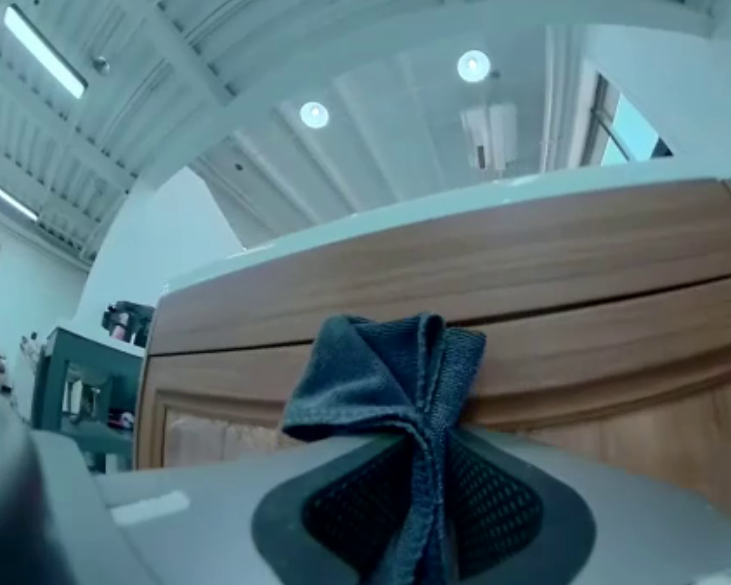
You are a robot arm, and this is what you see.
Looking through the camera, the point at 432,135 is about 537.5 centimeters away.
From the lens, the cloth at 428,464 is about 8.3 centimeters away.
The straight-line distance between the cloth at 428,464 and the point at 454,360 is 4.0 centimeters.
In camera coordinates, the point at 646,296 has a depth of 8.5 centimeters.
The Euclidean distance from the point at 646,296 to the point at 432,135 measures 652.7 centimeters.
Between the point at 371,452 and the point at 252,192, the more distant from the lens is the point at 252,192.
